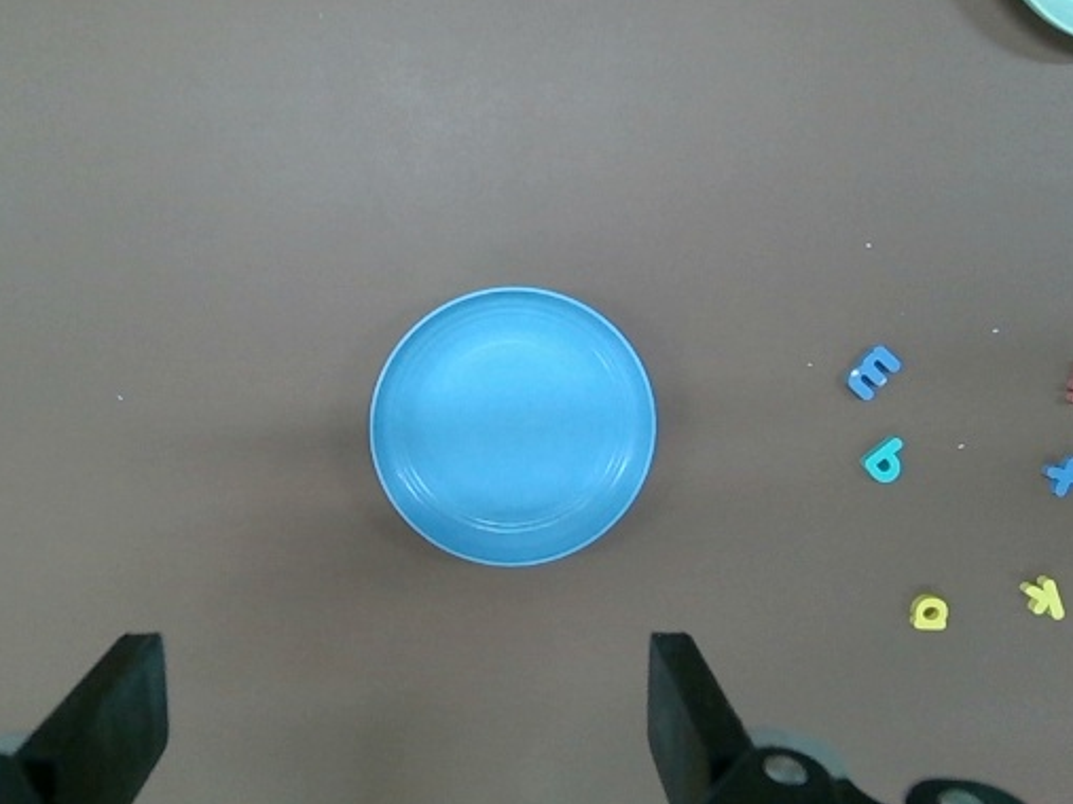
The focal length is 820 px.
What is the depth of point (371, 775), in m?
0.625
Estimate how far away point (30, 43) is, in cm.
55.4
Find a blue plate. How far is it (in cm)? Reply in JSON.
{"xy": [513, 415], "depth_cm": 58.3}
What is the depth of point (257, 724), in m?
0.619
